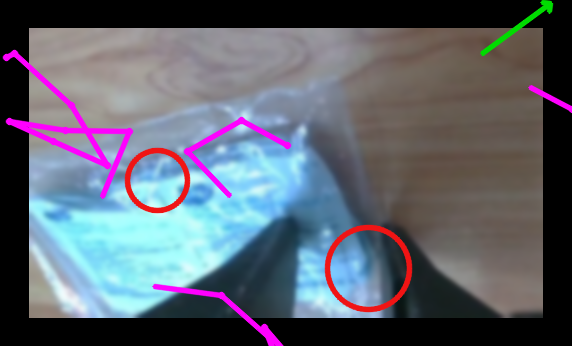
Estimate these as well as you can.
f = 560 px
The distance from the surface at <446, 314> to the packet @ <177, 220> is 4 inches.
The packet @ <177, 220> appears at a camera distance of 7 inches.
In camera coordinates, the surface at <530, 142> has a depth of 5 inches.
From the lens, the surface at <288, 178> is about 6 inches away.
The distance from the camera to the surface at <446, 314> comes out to 3 inches.
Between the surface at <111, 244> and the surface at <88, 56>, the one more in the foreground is the surface at <88, 56>.
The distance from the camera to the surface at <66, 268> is 8 inches.
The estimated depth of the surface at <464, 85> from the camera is 5 inches.
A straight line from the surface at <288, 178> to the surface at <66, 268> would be 4 inches long.
